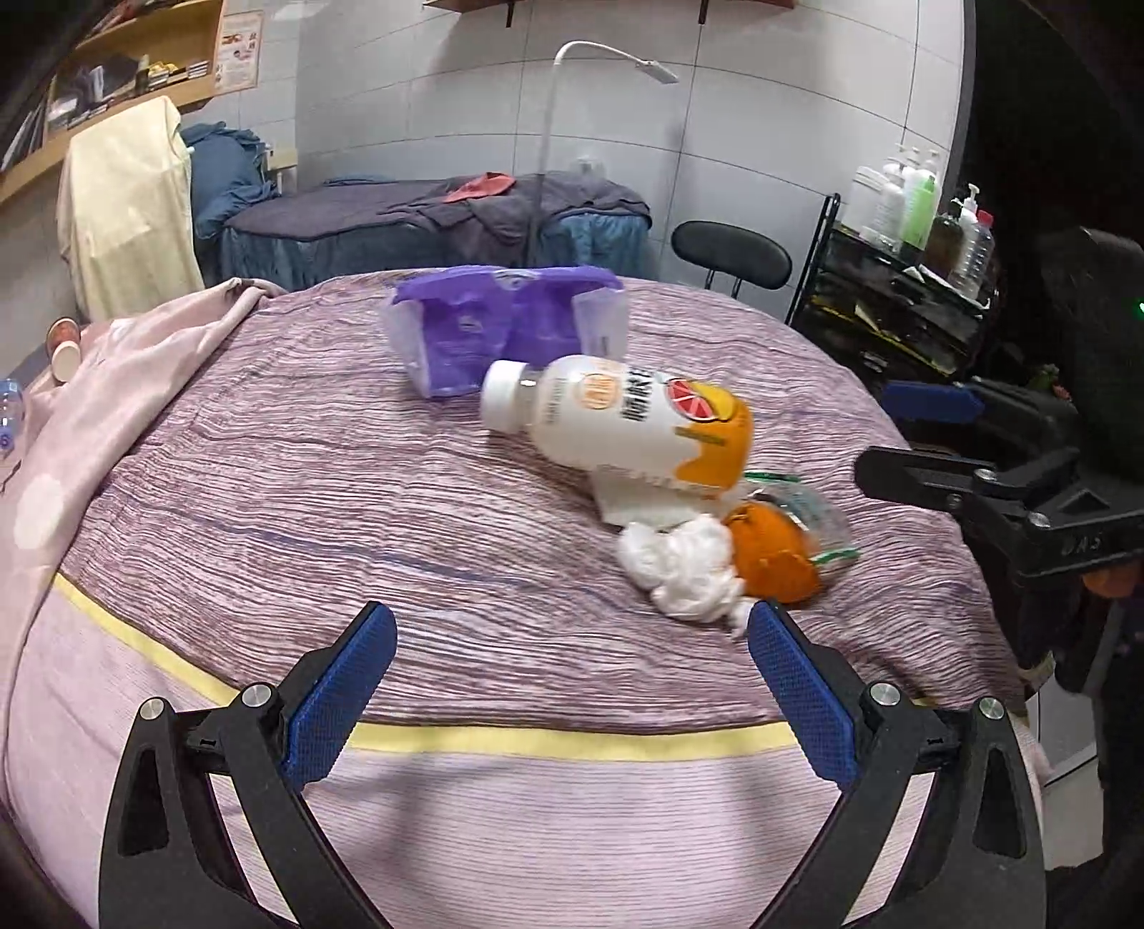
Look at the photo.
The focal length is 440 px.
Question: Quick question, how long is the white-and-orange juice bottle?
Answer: 5.6 in

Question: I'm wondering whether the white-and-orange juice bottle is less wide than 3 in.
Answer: yes

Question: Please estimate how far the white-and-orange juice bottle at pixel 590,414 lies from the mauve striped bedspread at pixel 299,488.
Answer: 6.6 in

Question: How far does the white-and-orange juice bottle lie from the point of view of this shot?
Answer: 8.4 in

